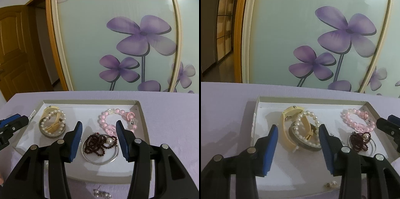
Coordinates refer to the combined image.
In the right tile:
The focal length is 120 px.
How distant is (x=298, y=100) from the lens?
25.8 centimetres

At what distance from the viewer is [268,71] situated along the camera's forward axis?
0.641 metres

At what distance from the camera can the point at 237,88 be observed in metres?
0.282

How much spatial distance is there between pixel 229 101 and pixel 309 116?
0.185m

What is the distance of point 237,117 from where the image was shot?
0.210 metres

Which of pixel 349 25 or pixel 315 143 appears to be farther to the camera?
pixel 349 25

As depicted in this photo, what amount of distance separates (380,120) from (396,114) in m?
0.318

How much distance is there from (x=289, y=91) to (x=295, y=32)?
1.241 ft

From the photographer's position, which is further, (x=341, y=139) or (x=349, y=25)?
(x=349, y=25)

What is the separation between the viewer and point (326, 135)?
100mm

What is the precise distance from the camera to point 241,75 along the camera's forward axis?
1.975 ft

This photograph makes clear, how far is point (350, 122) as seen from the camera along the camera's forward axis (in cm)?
25.4

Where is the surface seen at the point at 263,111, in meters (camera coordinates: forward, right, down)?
(0.234, -0.077, 0.025)

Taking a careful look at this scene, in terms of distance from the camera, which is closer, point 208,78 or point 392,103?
point 392,103

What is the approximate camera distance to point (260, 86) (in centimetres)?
30.9

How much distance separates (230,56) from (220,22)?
1.055m

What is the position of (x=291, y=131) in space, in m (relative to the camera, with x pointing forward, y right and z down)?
(0.176, -0.013, 0.049)
